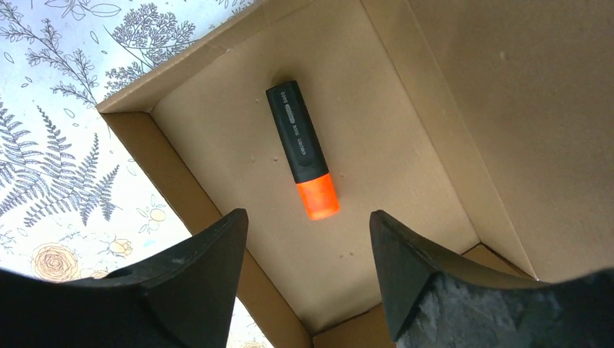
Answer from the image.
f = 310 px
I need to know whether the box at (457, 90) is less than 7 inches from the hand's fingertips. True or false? true
